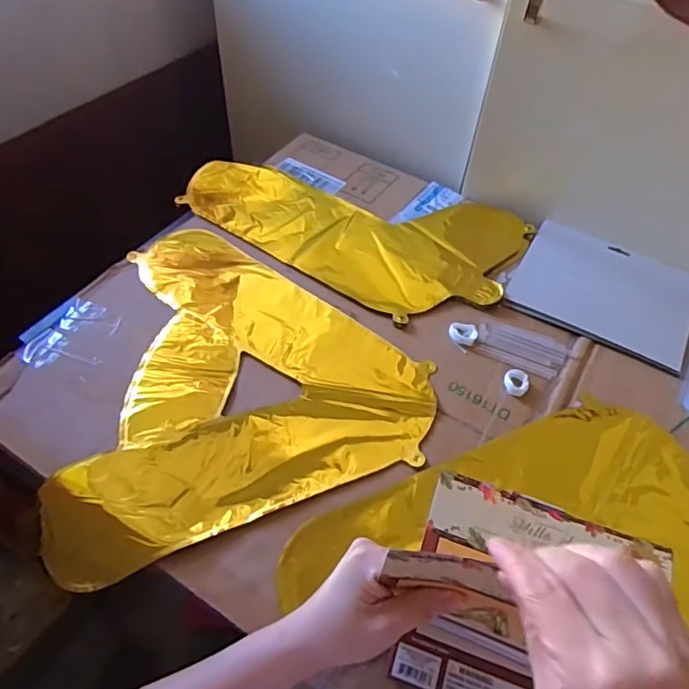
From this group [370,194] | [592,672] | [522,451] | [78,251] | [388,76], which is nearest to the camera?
[592,672]

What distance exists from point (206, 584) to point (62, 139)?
85.0 cm

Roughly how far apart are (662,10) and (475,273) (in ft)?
0.989

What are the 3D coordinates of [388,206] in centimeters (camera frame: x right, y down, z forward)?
(5.9, -18.3, 73.5)

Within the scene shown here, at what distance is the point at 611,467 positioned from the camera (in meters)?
0.504

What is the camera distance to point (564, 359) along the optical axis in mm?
585

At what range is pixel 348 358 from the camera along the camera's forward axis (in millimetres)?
569

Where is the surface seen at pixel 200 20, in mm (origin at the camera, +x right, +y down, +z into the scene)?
(-287, -644, 1101)

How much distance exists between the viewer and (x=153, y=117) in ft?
3.588

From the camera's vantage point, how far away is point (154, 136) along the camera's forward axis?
111.4 centimetres

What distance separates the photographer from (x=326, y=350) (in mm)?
576

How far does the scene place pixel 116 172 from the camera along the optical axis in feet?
3.560

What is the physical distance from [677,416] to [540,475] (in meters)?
0.169

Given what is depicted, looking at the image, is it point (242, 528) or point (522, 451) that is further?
point (522, 451)

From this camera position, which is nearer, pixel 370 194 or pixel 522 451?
pixel 522 451

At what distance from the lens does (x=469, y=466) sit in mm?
500

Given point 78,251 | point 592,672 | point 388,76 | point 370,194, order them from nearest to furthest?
point 592,672, point 370,194, point 388,76, point 78,251

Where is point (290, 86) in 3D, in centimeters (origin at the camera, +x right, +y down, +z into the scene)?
(-9.5, -45.8, 98.4)

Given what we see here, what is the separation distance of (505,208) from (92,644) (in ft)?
3.125

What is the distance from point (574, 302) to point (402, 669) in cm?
42.9

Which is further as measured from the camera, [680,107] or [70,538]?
[680,107]

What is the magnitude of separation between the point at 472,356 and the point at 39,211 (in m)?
0.827

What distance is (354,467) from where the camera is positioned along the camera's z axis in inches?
19.69
